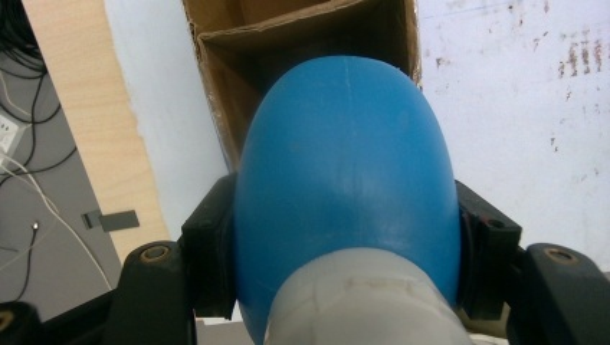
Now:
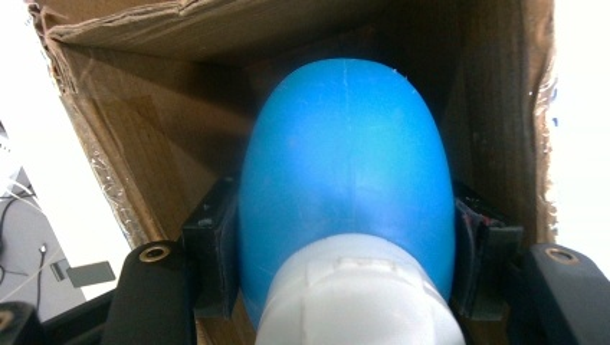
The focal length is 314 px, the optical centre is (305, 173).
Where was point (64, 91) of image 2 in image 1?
[200, 62]
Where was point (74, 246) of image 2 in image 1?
[107, 194]
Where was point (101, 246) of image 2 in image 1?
[130, 198]
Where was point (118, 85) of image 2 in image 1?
[215, 62]
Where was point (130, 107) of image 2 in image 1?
[219, 74]
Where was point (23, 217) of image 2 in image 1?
[16, 195]
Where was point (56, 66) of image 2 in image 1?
[198, 51]
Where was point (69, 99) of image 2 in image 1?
[203, 66]
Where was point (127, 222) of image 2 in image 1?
[220, 130]
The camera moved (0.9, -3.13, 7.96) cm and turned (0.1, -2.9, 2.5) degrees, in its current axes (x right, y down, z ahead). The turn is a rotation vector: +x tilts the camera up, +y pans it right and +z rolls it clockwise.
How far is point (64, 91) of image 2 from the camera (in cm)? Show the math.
Same point in image 1: (200, 62)
Lens distortion: small
With the camera's turn undone = (200, 62) rotated by (-0.1, 2.9, -2.5) degrees = (213, 69)
Shift in x = 213 - 64 = 149 px
Pixels from centre = 213 - 305 = -92 px
Depth = (focal length × move right - pixels from centre × move ahead) / shift = (314 × 0.9 - (-92) × 7.96) / 149 = (282.6 - (-732.32)) / 149 = 1014.92 / 149 = 6.8 cm
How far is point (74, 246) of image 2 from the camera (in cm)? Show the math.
Same point in image 1: (107, 194)
Lens distortion: small
With the camera's turn undone = (107, 194) rotated by (-0.1, 2.9, -2.5) degrees = (130, 202)
Shift in x = 130 - 74 = 56 px
Pixels from centre = 130 - 305 = -175 px
Depth = (focal length × move right - pixels from centre × move ahead) / shift = (314 × 0.9 - (-175) × 7.96) / 56 = (282.6 - (-1393)) / 56 = 1675.6 / 56 = 29.9 cm
